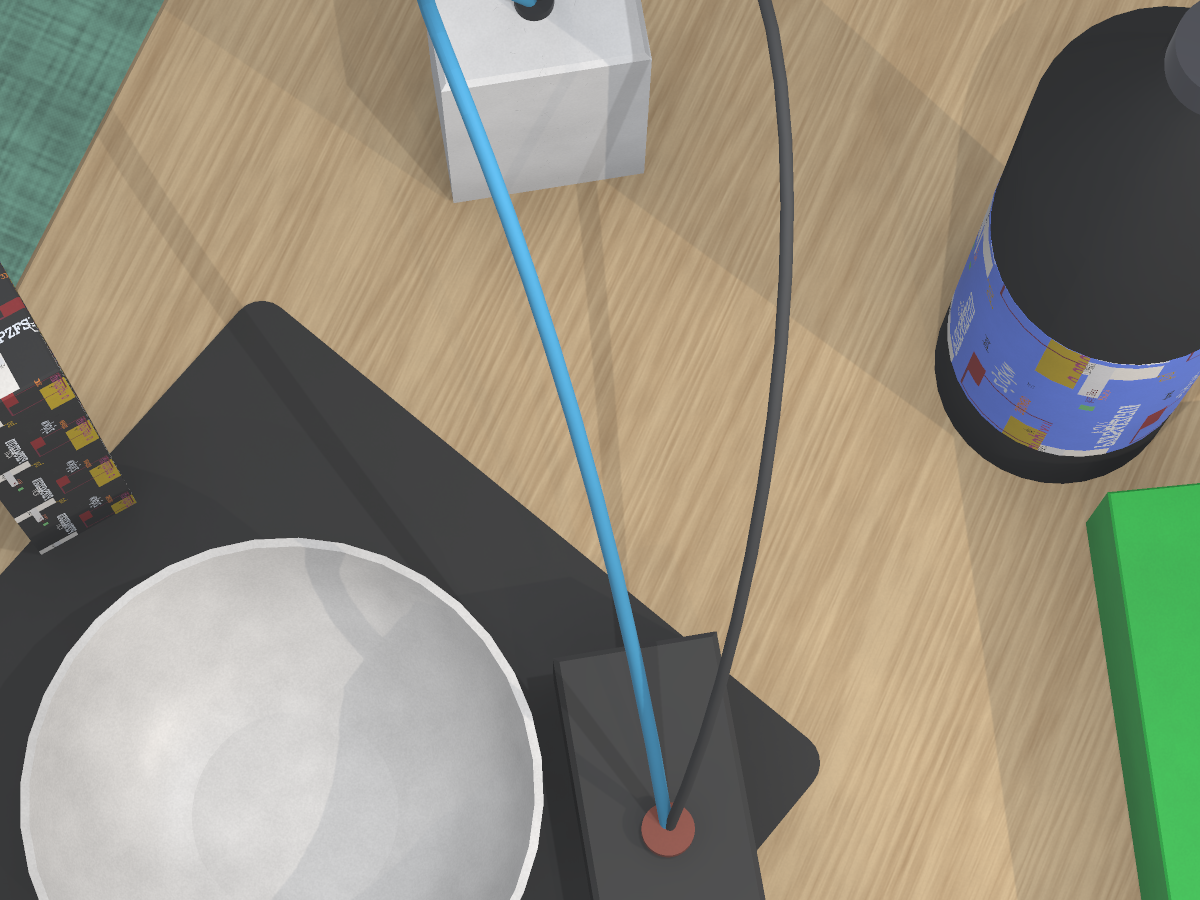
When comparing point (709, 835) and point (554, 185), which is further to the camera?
point (554, 185)

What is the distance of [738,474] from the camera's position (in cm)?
111.9

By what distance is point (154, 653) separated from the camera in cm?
107.2

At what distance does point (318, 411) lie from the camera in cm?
112.3

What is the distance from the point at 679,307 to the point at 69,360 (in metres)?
0.223

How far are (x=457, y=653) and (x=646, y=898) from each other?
0.106 metres

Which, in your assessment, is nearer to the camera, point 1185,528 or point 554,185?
point 1185,528

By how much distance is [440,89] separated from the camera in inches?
40.80

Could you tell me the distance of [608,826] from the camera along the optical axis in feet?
3.422

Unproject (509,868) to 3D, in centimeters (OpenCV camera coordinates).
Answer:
(-3.0, 14.0, 104.0)

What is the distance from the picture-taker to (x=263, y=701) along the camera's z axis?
1.091 metres

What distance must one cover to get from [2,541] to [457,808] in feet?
0.629

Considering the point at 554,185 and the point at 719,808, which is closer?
the point at 719,808

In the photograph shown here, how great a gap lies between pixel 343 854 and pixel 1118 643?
10.99 inches

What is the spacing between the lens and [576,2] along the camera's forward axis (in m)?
1.039

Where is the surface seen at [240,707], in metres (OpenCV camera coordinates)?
(-0.126, 0.091, 1.090)

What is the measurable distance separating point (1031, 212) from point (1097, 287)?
0.029 m

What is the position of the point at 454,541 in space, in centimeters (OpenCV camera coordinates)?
(-5.2, 3.3, 111.1)

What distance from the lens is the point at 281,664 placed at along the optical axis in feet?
3.576

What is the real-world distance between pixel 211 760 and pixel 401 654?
0.077 m

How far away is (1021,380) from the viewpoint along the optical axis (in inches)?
40.26
